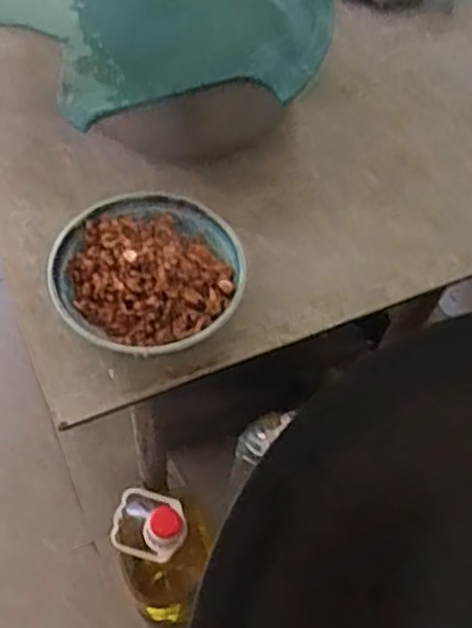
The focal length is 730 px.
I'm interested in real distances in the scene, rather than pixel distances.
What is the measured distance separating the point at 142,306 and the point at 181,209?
0.301 feet

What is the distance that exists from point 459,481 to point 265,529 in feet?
0.586

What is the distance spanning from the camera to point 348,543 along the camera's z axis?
54.7 cm

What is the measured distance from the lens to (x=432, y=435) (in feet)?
1.905

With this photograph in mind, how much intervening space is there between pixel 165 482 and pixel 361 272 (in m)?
0.708

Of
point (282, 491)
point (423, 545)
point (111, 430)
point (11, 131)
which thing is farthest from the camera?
point (111, 430)

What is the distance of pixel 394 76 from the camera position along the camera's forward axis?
75.3 centimetres

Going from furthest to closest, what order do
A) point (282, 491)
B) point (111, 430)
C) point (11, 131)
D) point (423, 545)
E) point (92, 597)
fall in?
point (111, 430) → point (92, 597) → point (11, 131) → point (423, 545) → point (282, 491)

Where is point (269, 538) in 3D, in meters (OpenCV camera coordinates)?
(0.024, 0.158, 0.510)

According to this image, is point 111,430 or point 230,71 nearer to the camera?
point 230,71

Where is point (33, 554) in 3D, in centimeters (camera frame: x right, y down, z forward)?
(-34.9, 41.4, 122.2)

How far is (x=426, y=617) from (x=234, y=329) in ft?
0.884

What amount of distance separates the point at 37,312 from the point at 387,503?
318 mm

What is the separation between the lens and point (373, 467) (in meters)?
0.562

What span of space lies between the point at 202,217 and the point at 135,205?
5.5 centimetres

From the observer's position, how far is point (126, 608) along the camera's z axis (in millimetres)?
1195

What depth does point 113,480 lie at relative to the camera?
128.9cm

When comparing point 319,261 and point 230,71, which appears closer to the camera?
point 230,71

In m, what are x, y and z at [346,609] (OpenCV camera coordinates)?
(0.081, 0.219, 0.535)

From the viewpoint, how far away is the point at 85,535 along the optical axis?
124.6 cm

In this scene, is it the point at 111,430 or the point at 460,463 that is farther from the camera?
the point at 111,430

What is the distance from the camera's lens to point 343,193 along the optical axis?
664 millimetres

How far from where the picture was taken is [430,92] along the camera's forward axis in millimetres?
743
